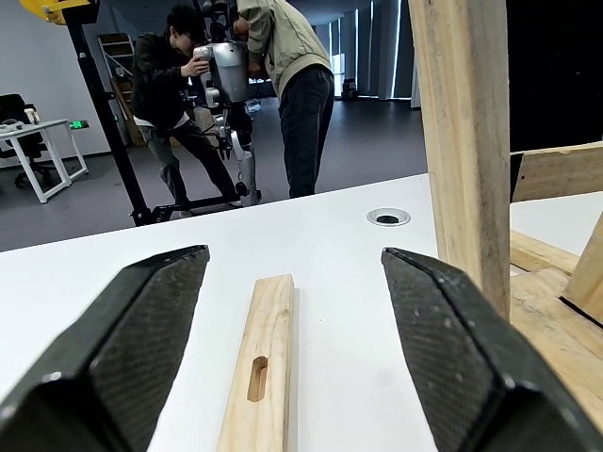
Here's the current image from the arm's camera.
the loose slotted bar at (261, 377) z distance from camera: 7.4 in
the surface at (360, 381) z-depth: 7.6 in
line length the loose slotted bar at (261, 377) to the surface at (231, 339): 2.3 in
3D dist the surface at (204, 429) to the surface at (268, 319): 3.1 in
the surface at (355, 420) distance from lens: 6.8 in
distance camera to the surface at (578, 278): 7.8 in
